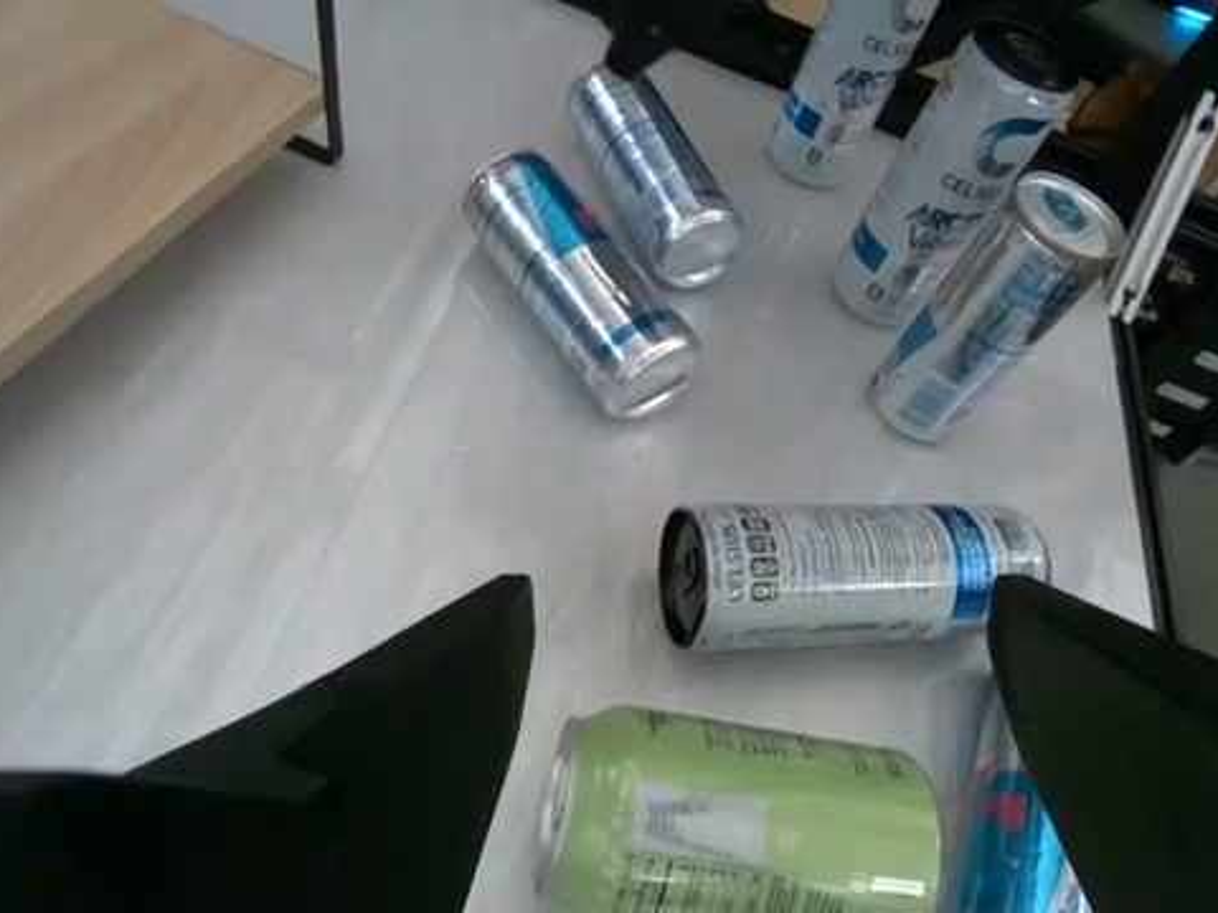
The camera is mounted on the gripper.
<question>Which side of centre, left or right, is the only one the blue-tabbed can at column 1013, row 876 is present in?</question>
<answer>Right.</answer>
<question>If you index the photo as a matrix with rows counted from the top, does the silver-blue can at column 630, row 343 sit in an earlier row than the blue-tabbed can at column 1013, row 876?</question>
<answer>Yes.</answer>
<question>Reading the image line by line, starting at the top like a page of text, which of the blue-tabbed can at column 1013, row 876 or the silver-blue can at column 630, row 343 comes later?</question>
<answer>The blue-tabbed can.</answer>
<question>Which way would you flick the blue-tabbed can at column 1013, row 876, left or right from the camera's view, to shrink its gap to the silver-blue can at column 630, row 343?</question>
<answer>Left.</answer>
